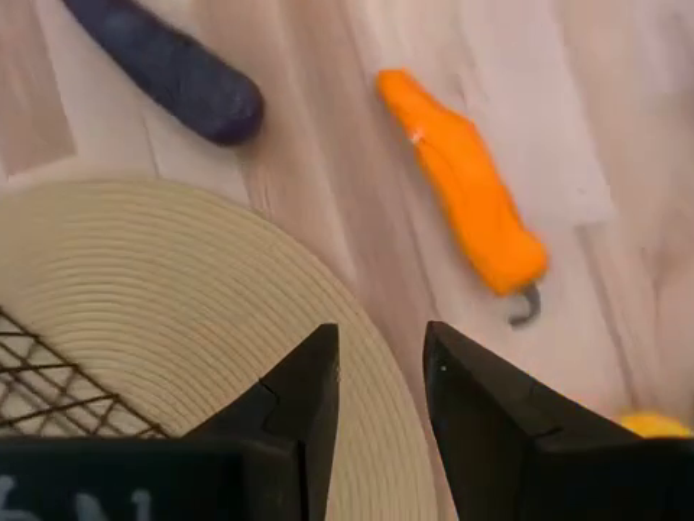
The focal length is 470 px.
Determine if the orange carrot at (466, 184) is positioned left of the end effector. Return JSON.
=> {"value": false}
Forward gap along the gripper's pointing direction between gripper tips and the orange carrot at (466, 184)? [centimeters] Return JSON.
=> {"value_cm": 11.7}
